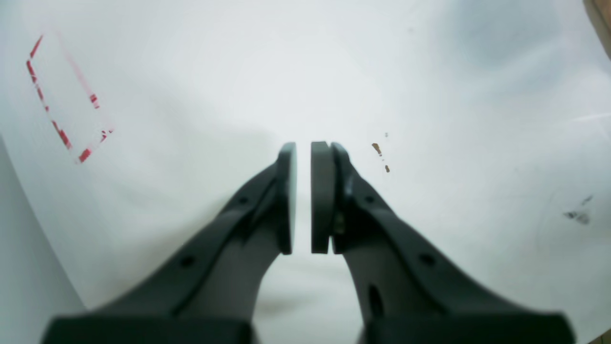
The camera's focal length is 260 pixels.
Which is closest to the camera between the spot at column 581, row 312 and the spot at column 209, row 13?
The spot at column 581, row 312

Estimate the distance between the camera and the spot at column 358, row 86.
18.0 cm

Would you say the spot at column 153, row 31 sits under 50 cm away from the camera? True or false?
True

Of the spot at column 94, row 296 and the spot at column 202, row 164, which lies nearer to the camera?
The spot at column 202, row 164

What's the depth to the spot at column 350, row 300?
21.8 cm

